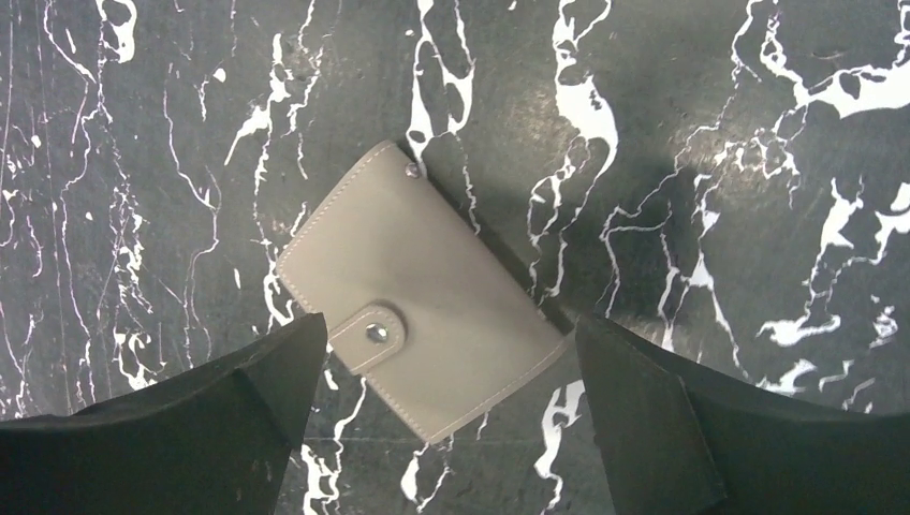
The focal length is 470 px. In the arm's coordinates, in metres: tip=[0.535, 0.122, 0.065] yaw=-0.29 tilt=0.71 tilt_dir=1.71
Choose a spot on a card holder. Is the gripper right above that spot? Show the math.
Card holder: at (440, 329)
Going straight down, the gripper lands at: (474, 296)
Gap right in the picture: about -0.013 m
Gap up in the picture: about -0.014 m
Picture right, in the arm's axes = (cos(yaw), sin(yaw)) = (cos(-0.29), sin(-0.29)) = (0.958, -0.286)
Picture up, in the arm's axes = (-sin(yaw), cos(yaw)) = (0.286, 0.958)
Move = gap right * picture right + gap up * picture up = -0.013 * (0.958, -0.286) + (-0.014) * (0.286, 0.958) = (-0.016, -0.010) m
Target = tip + move = (0.535, 0.122) + (-0.016, -0.010) = (0.519, 0.112) m
Length of the move = sqrt((-0.016)^2 + (-0.010)^2) = 0.019 m
Lined up (within 0.02 m)? 0.019 < 0.02, so yes
